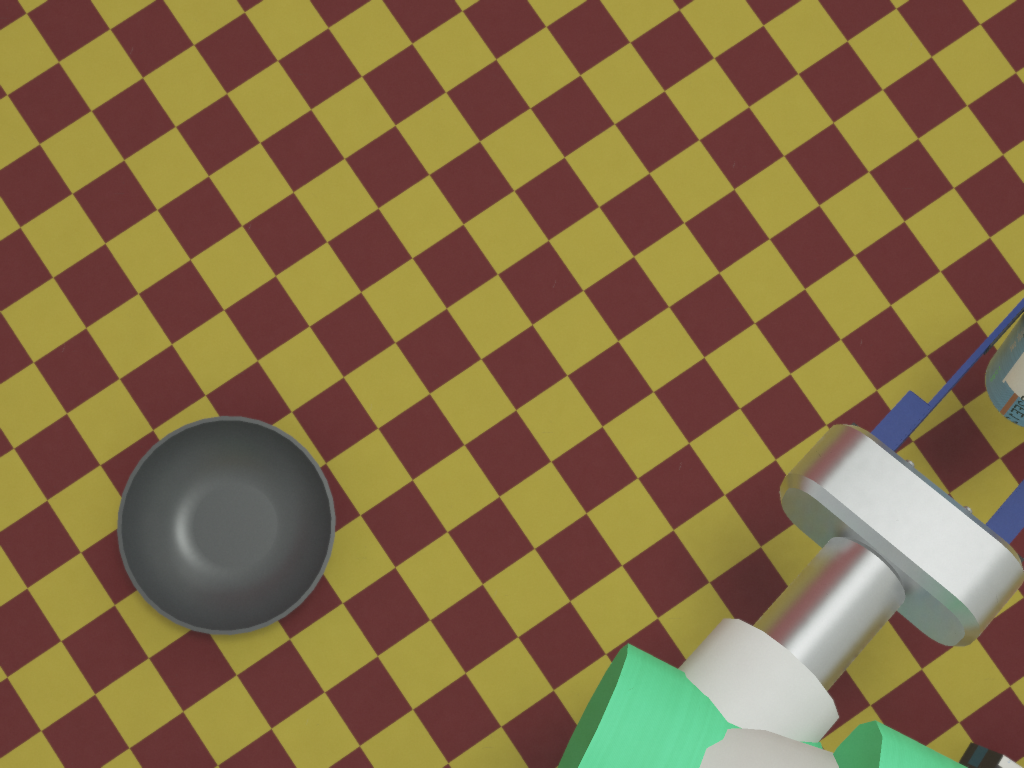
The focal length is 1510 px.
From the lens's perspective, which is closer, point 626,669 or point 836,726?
point 626,669

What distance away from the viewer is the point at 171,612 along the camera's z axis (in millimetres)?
1076

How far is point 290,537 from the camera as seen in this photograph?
43.83 inches

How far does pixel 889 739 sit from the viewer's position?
57.8cm

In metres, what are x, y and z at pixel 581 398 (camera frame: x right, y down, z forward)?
(0.052, 0.011, 1.131)

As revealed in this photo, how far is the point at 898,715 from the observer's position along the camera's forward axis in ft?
3.629

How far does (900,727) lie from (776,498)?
0.618ft

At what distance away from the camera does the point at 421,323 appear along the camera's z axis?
1.137m

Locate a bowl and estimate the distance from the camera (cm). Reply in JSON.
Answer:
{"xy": [226, 525], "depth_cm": 111.4}

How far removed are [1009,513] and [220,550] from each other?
0.598 meters

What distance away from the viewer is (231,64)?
1158 mm

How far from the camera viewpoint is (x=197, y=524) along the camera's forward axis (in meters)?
1.114

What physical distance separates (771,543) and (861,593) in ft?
1.402

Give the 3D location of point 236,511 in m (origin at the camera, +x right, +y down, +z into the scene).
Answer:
(-0.203, 0.094, 1.116)

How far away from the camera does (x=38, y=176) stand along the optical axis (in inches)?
45.17

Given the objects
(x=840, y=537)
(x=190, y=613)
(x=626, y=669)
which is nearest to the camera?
(x=626, y=669)

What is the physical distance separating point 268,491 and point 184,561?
0.079 m

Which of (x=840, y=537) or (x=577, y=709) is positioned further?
(x=577, y=709)
